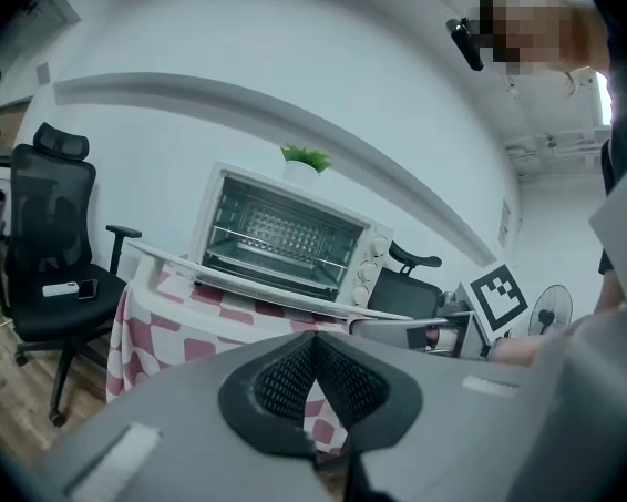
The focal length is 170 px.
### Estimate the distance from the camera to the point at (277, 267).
43.3 centimeters

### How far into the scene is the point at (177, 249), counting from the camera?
72.8 centimeters

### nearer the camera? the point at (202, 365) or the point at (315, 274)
The point at (202, 365)

